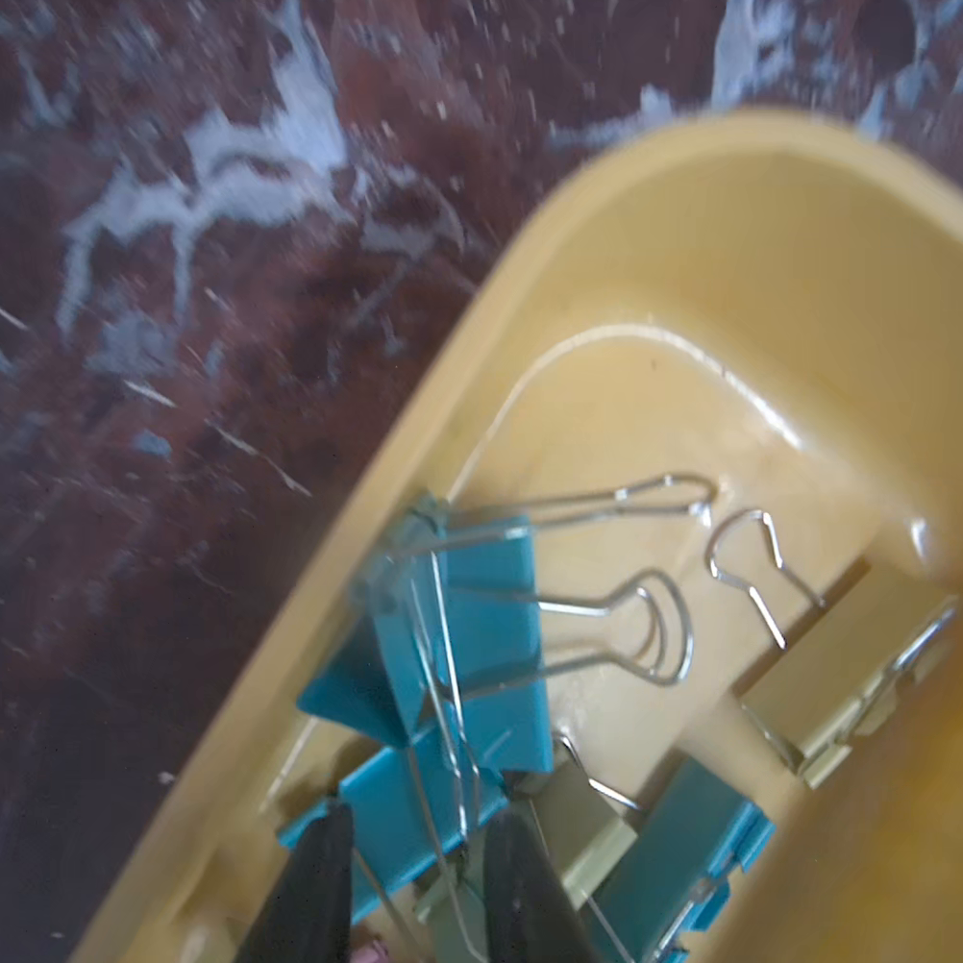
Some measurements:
Q1. left or right of the jaws: the shallow yellow plastic storage box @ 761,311
1: left
2: right
A1. 2: right

Q2. Give me the in-plane correction for aiming the gripper at the teal clip @ 665,892.
1: 0.06 m right / 0.05 m down
2: 0.06 m left / 0.05 m down
3: 0.06 m left / 0.05 m up
4: 0.06 m right / 0.05 m up
A2. 1: 0.06 m right / 0.05 m down

Q3. Give me the depth of the shallow yellow plastic storage box.
1: 0.09 m
2: 0.15 m
A3. 2: 0.15 m

